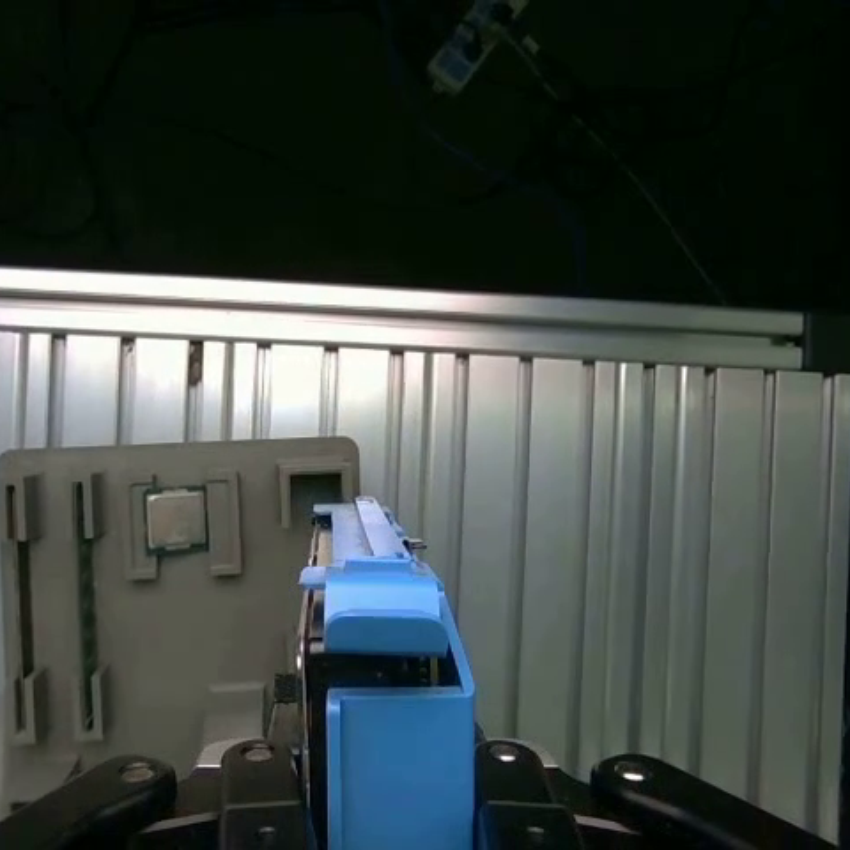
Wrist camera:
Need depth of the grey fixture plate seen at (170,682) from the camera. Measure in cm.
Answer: Estimated at 40.2 cm.
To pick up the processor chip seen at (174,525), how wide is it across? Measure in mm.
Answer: roughly 33 mm
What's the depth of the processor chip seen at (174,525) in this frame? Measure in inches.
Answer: Somewhere near 15.6 in.
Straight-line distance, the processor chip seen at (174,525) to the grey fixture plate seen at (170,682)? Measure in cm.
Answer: About 9.2 cm apart.
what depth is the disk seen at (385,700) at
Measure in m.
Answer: Maybe 0.107 m.
